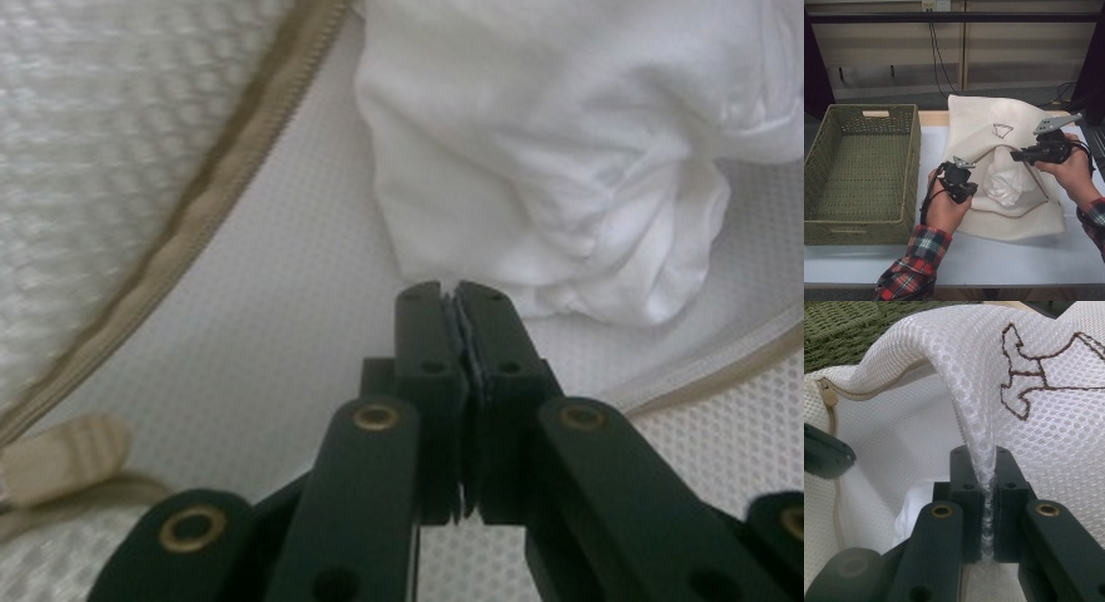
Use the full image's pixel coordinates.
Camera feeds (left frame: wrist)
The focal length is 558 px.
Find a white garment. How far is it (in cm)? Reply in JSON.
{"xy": [605, 141], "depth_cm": 13.1}
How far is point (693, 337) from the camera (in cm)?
17.8
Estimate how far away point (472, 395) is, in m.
0.083
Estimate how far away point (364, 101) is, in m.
0.175
